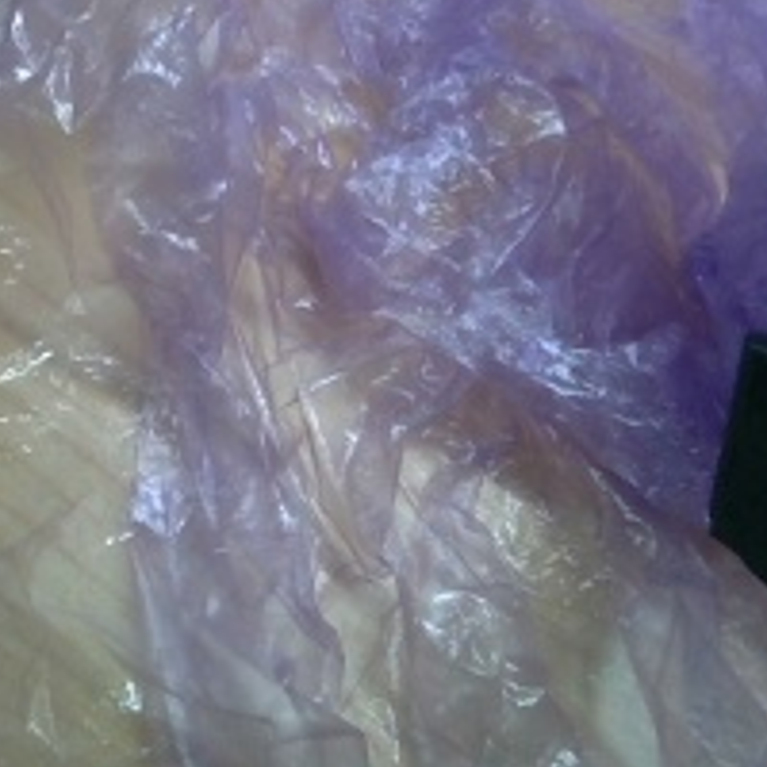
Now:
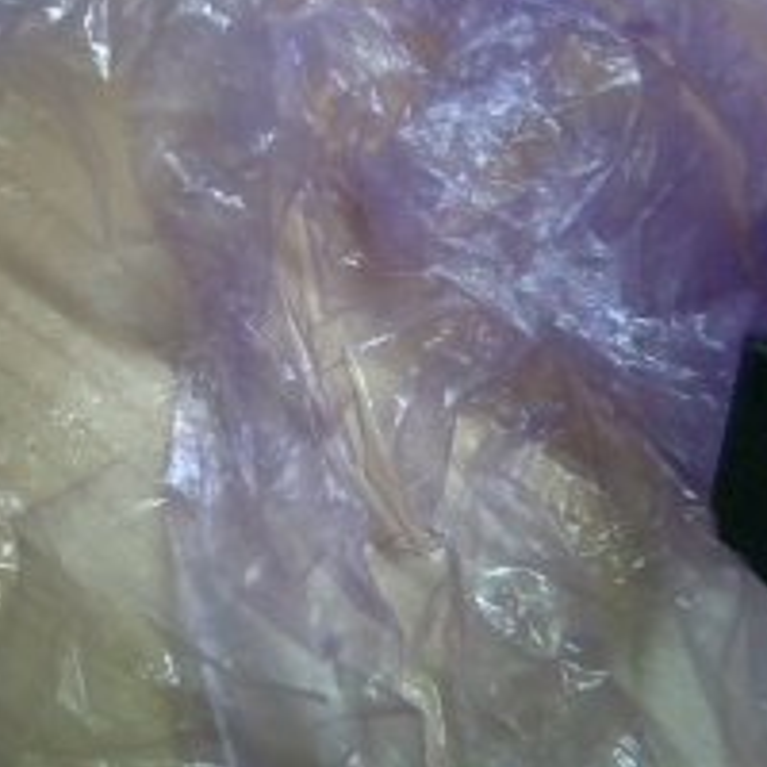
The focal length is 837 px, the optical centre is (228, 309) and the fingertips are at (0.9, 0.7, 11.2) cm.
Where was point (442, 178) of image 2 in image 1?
[386, 226]
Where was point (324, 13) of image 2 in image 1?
[275, 73]
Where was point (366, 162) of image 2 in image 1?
[316, 212]
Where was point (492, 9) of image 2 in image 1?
[430, 68]
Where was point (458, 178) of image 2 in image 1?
[400, 226]
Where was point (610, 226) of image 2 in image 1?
[545, 266]
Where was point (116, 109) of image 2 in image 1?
[79, 160]
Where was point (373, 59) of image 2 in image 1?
[321, 116]
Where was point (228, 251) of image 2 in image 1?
[184, 292]
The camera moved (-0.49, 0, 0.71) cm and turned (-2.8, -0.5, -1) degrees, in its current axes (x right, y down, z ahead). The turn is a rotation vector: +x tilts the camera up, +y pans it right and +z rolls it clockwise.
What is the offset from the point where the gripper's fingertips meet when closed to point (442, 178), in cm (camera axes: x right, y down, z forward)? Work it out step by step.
Same point in image 1: (386, 226)
Lens distortion: small
With the camera's turn undone = (386, 226) rotated by (2.8, 0.5, 1) degrees = (396, 187)
Disparity in x = 396 - 442 = -46 px
Pixels from centre = 396 - 228 = 168 px
Depth = (focal length · move right - pixels from centre · move ahead) / disparity = (837 · (-0.49) - 168 · 0.71) / (-46) = (-410.13 - 119.28) / (-46) = -529.41 / (-46) = 11.5 cm
Right of the camera = (x - centre x) · depth / focal length = (442 - 228) · 11.5 / 837 = 2.9 cm
Down from the camera = (y - centre y) · depth / focal length = (178 - 309) · 11.5 / 837 = -1.8 cm
From the fingertips = (right, down, depth) - fingertips = (2.9, -1.8, 11.5) - (0.9, 0.7, 11.2) = (2.0, -2.5, 0.3) cm
Between the fingers? no
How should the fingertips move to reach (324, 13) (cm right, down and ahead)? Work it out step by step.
Same point in image 1: (275, 73)
Lens distortion: small
With the camera's turn undone = (275, 73) rotated by (2.8, 0.5, 1) degrees = (288, 29)
Disparity in x = 288 - 324 = -36 px
Pixels from centre = 288 - 228 = 60 px
Depth = (focal length · move right - pixels from centre · move ahead) / disparity = (837 · (-0.49) - 60 · 0.71) / (-36) = (-410.13 - 42.6) / (-36) = -452.73 / (-36) = 12.6 cm
Right of the camera = (x - centre x) · depth / focal length = (324 - 228) · 12.6 / 837 = 1.4 cm
Down from the camera = (y - centre y) · depth / focal length = (13 - 309) · 12.6 / 837 = -4.5 cm
From the fingertips = (right, down, depth) - fingertips = (1.4, -4.5, 12.6) - (0.9, 0.7, 11.2) = (0.5, -5.2, 1.4) cm
Between the fingers? no
